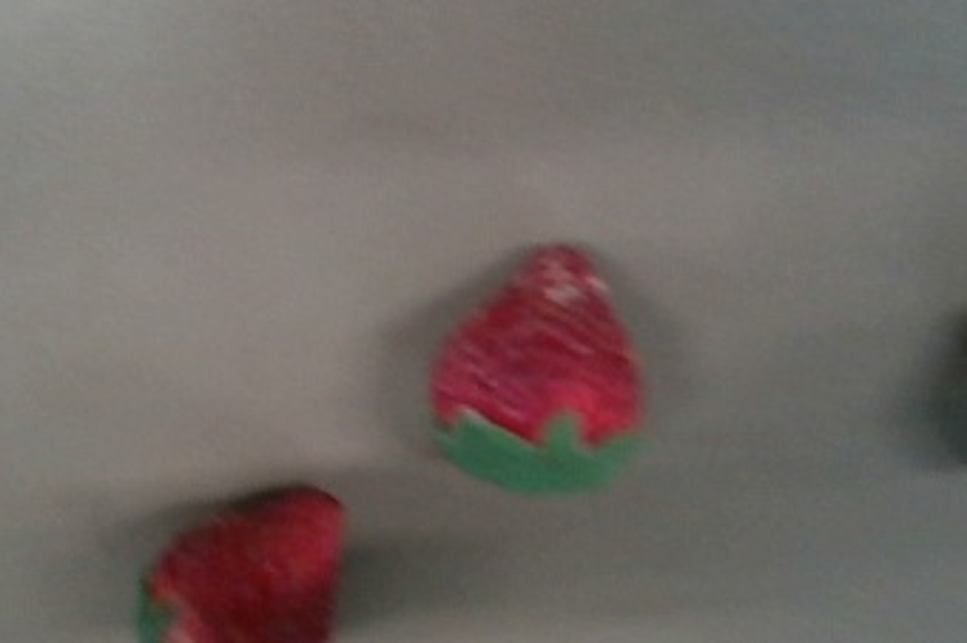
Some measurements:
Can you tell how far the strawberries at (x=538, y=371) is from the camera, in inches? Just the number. 6.2
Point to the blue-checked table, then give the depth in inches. not in frame
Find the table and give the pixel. (x=44, y=44)
